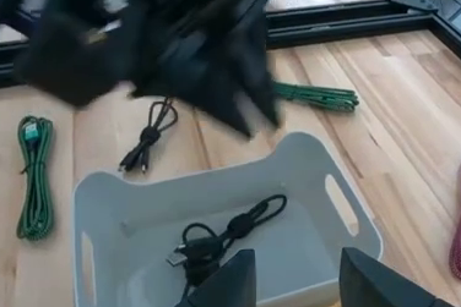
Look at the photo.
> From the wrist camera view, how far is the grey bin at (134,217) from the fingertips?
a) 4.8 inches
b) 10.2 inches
b)
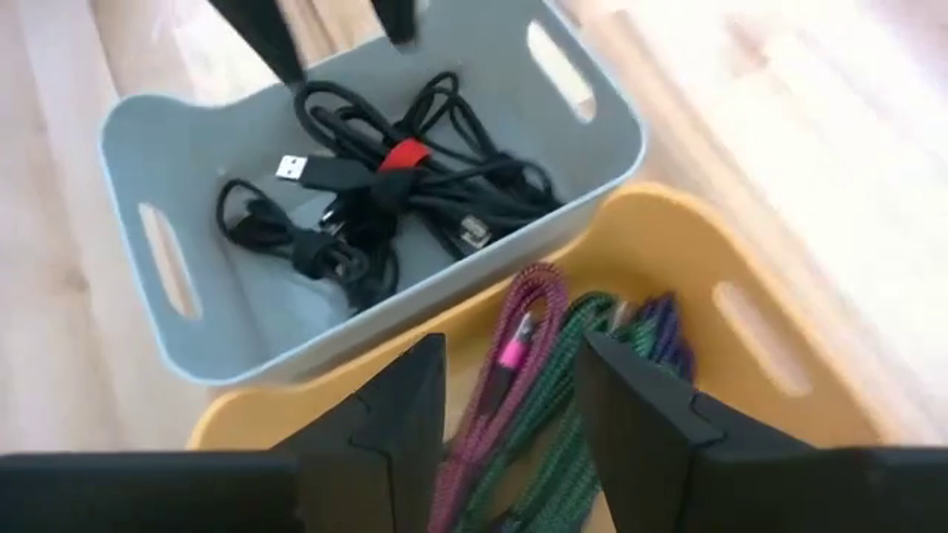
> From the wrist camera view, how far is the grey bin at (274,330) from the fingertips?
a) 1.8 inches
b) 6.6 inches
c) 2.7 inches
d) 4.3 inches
b)
